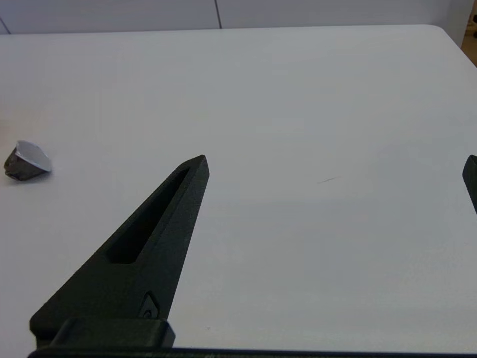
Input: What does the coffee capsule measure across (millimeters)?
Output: 40
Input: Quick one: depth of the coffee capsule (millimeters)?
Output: 339
